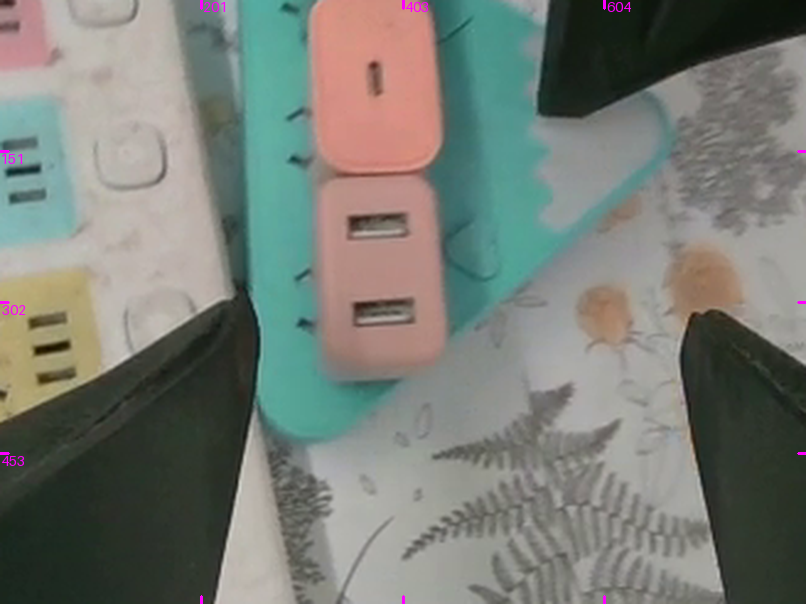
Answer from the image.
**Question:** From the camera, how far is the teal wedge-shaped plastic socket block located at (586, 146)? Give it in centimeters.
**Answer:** Around 26.3 centimeters.

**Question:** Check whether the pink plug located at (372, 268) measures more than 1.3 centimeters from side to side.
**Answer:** yes

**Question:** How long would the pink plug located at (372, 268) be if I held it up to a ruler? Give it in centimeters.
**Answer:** Maybe 4.5 centimeters.

